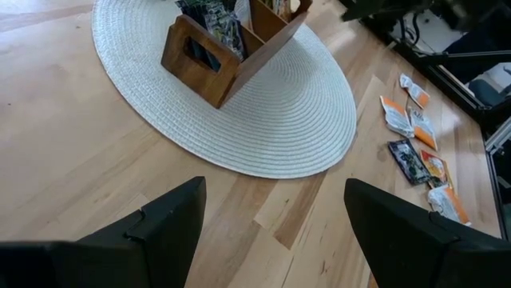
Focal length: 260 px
### Along the line the hand is pointing, how far ahead of the fingertips does the tray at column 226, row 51 lie?
159 millimeters in the pointing direction.

### Report the depth value at the loose tea.
Maybe 402 millimeters.

### Looking at the image, how far left or right of the fingertips is the loose tea?
227 millimeters to the right, roughly.

### how to center the jaws on the tray? left or right, up or down, how much
40 millimeters to the left and 56 millimeters up, then it's aligned.

